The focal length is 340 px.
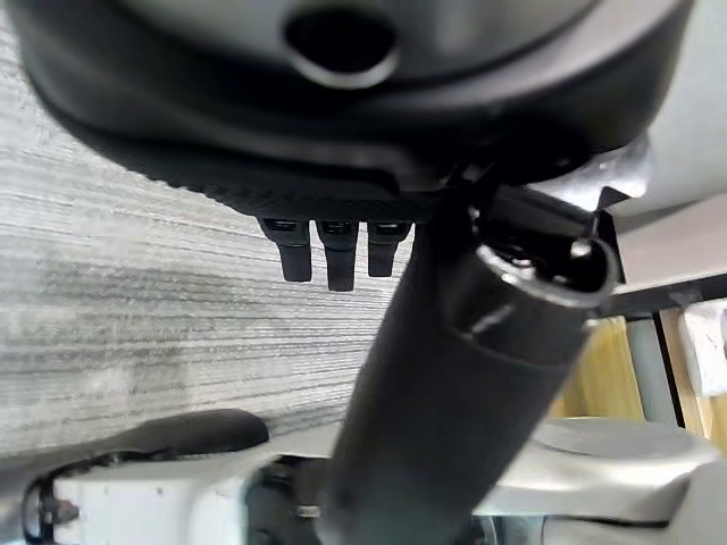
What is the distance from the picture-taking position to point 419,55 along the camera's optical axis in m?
0.042

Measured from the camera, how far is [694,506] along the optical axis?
14.6 centimetres

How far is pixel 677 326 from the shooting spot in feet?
0.994

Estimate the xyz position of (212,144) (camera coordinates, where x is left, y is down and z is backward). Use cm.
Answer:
(2.5, -2.1, -5.2)

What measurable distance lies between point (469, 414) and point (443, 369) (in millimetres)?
11

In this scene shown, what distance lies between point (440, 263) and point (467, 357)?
0.056 ft

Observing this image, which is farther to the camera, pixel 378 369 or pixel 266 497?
pixel 266 497

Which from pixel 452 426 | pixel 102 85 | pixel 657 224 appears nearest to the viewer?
pixel 102 85

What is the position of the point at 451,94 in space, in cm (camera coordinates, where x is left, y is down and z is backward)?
(-1.0, -2.5, -4.6)

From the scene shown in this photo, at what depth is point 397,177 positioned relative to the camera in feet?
0.192

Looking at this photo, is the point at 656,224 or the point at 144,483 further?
the point at 656,224

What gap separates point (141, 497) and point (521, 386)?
0.180m

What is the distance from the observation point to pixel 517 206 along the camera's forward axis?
0.061 meters

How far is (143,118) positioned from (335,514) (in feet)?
0.327

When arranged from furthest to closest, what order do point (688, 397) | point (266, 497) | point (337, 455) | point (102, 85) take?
point (688, 397) > point (266, 497) > point (337, 455) > point (102, 85)

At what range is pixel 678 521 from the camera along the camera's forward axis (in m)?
0.144

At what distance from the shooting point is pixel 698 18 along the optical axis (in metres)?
0.414

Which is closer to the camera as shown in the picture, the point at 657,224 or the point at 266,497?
the point at 266,497

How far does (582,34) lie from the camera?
3.9 cm

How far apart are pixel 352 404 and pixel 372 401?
1.0 centimetres

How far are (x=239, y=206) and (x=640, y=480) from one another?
0.206 meters

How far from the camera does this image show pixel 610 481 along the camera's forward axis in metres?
0.160

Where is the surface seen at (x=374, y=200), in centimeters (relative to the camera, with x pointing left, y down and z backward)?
(0.1, -1.7, -6.6)
